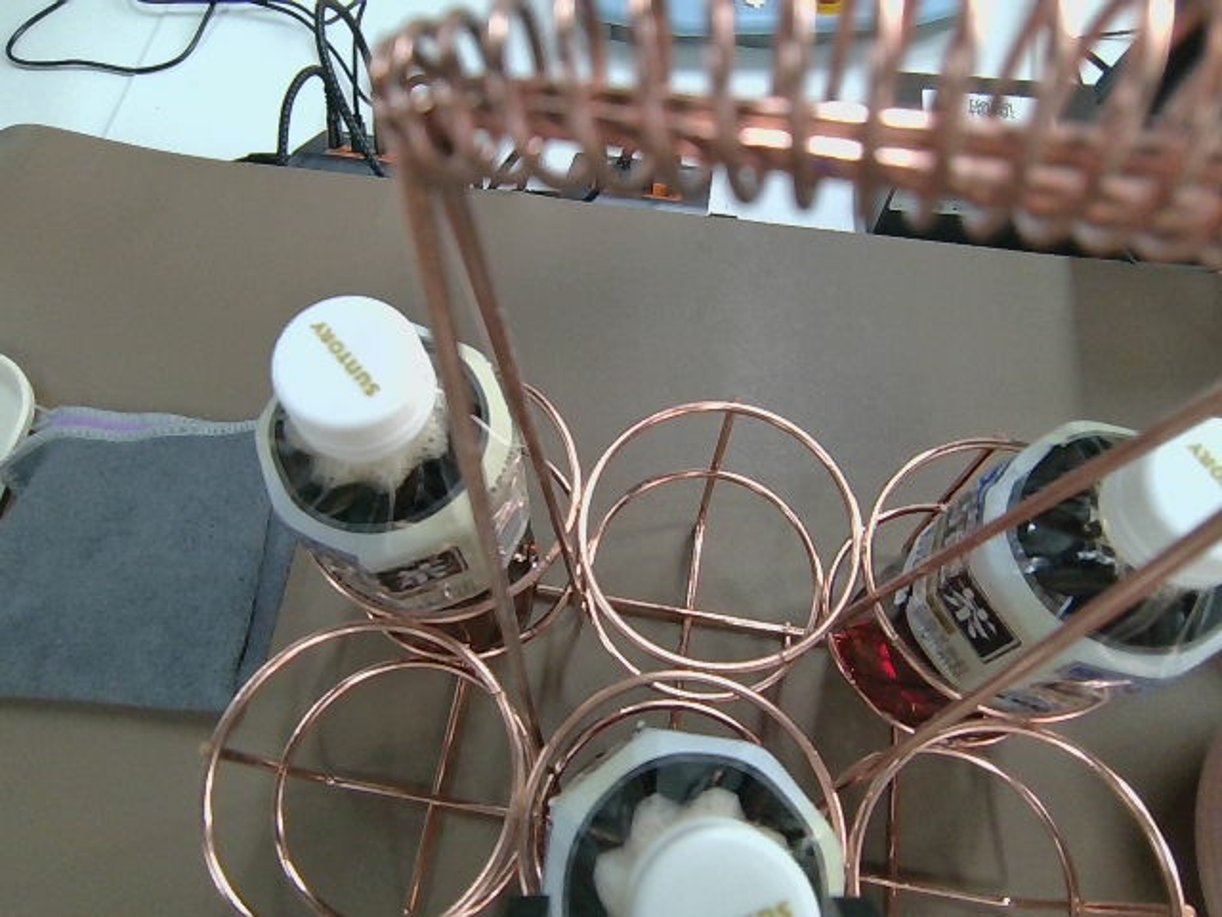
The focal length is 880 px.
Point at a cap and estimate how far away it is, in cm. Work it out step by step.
Location: (354, 377)
Edge pixels: (316, 304), (390, 453)
Size in pixels = sqrt((390 - 316)^2 + (453 - 304)^2) = 166 px
Real size: about 3.5 cm
Depth = focal length * real size / size in pixels = 880 * 3.5 / 166 = 18.6 cm
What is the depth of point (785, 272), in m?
0.442
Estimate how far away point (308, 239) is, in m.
0.446
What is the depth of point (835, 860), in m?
0.175
